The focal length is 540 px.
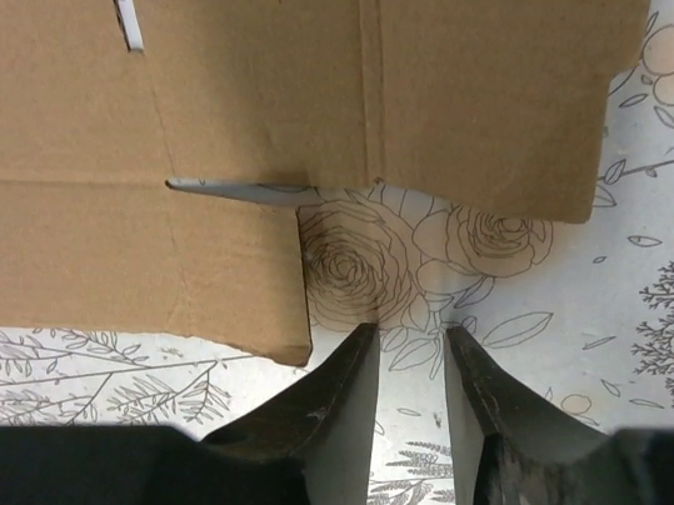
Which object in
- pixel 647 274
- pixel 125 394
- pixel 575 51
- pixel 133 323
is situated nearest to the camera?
pixel 575 51

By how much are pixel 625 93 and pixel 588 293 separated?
50 mm

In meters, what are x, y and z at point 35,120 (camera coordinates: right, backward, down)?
(-0.074, -0.147, -0.033)

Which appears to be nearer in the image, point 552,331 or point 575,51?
point 575,51

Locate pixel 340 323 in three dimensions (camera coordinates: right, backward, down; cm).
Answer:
(0.2, -15.6, 2.0)

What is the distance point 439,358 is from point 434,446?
0.037 metres

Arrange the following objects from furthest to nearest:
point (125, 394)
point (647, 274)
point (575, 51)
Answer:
1. point (125, 394)
2. point (647, 274)
3. point (575, 51)

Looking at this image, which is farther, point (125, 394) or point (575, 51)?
point (125, 394)

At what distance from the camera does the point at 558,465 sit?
39 mm

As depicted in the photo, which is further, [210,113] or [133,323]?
[133,323]

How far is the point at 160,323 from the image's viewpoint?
16.9cm

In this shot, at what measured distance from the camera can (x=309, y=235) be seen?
144 millimetres

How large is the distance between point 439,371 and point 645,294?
61 mm

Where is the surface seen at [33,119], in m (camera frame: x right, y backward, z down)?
(-0.075, -0.147, -0.033)

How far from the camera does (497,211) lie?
0.407 ft

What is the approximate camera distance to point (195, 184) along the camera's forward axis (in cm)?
14.6

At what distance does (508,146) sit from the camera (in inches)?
4.53

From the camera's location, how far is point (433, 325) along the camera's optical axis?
148mm

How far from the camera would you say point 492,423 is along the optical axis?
78mm

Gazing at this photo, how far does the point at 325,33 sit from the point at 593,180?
0.218ft

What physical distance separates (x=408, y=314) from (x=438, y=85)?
6.3 cm

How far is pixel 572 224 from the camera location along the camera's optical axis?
0.399ft
